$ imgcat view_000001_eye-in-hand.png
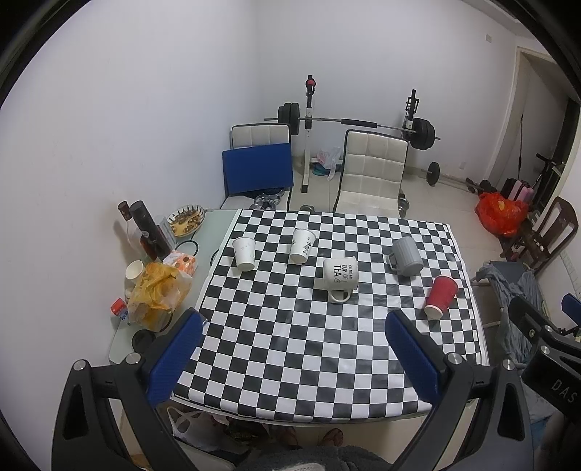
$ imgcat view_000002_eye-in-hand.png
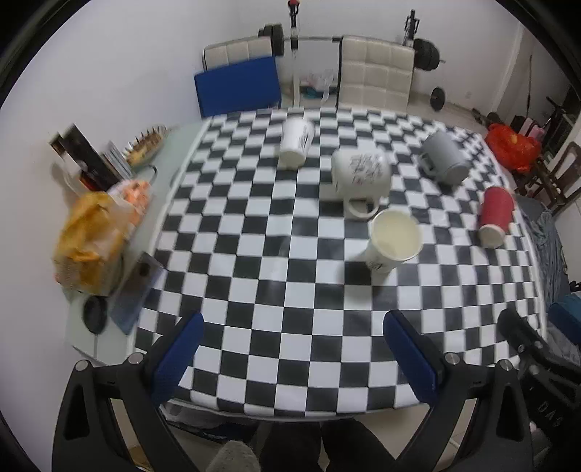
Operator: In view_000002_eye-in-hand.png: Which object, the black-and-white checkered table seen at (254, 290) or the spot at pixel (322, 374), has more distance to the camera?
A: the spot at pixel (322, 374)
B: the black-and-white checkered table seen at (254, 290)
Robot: B
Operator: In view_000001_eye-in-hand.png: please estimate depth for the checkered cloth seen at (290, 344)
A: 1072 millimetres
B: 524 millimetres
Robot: B
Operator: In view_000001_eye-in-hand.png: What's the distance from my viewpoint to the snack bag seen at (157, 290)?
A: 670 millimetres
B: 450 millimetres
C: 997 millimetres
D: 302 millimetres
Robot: B
